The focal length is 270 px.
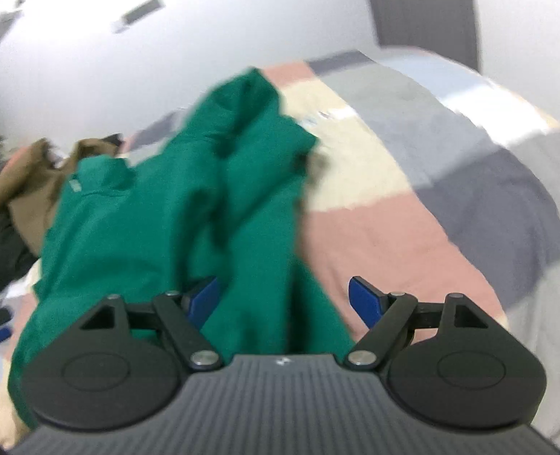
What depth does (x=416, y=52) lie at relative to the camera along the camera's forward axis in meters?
0.53

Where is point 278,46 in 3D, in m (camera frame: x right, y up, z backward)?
(-0.016, 1.131, -1.404)

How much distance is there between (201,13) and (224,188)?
5.112 feet

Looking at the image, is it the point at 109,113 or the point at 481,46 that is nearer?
the point at 481,46

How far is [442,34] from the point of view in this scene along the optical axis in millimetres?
825

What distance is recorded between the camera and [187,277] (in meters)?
0.21

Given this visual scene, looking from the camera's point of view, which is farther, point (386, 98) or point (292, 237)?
point (386, 98)

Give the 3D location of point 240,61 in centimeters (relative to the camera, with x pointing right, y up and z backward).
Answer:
(-25.0, 102.9, -142.8)

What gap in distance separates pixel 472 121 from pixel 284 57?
151.1 centimetres

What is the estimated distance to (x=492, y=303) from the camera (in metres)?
0.15

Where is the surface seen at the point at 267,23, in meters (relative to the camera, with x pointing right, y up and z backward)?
(-0.078, 1.238, -1.288)

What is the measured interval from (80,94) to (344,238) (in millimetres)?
1913

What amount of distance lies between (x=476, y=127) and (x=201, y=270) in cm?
39.3

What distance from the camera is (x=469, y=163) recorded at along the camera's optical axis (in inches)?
9.79

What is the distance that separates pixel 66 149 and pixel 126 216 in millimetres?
1906

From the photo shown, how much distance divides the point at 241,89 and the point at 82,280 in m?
0.33

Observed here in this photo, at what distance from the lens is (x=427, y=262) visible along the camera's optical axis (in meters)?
0.20

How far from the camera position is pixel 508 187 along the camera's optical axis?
8.16 inches

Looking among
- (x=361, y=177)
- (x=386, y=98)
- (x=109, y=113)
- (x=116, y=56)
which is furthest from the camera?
(x=109, y=113)

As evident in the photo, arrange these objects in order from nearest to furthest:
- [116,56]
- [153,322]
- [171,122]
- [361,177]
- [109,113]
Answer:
1. [153,322]
2. [361,177]
3. [171,122]
4. [116,56]
5. [109,113]

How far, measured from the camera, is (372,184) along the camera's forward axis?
0.28 meters

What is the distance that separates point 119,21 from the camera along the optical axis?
1.02 meters

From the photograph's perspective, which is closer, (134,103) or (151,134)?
(151,134)
